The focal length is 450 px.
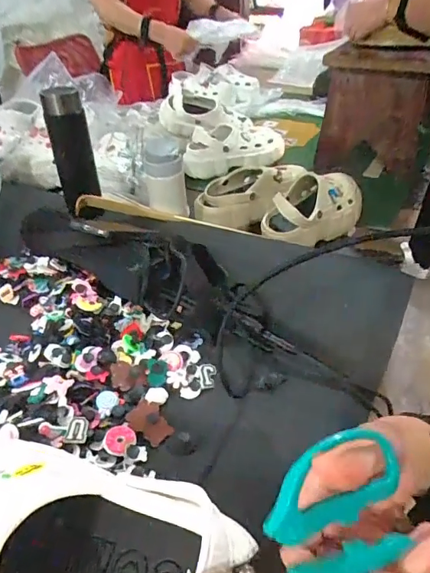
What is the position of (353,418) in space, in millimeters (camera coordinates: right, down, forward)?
(140, 134, 457)

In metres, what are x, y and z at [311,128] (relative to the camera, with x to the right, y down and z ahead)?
(0.312, -0.515, 1.469)

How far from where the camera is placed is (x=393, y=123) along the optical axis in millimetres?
1098

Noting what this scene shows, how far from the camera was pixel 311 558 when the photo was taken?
227 millimetres

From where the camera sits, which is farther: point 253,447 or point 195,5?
point 195,5

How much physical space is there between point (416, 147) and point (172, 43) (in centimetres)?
81.3

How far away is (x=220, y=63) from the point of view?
174.6cm

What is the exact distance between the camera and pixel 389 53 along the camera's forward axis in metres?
0.95

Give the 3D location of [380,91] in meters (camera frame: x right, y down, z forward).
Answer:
(0.359, -0.423, 0.978)

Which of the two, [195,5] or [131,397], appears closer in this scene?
[131,397]

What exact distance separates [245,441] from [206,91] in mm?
1489

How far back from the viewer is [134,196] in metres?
1.00

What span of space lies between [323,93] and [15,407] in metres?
1.56

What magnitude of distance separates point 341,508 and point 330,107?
3.688 feet

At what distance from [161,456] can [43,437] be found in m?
0.11

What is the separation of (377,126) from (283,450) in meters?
0.93

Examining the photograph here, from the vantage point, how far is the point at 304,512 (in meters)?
0.23

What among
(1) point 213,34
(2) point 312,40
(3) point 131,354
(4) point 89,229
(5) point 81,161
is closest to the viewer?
(3) point 131,354

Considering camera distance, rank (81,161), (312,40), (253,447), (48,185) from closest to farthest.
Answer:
(253,447)
(81,161)
(48,185)
(312,40)

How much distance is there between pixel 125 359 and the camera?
493mm

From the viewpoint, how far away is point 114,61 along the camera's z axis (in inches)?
62.45

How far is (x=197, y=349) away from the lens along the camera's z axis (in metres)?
0.52

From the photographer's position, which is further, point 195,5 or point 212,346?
point 195,5
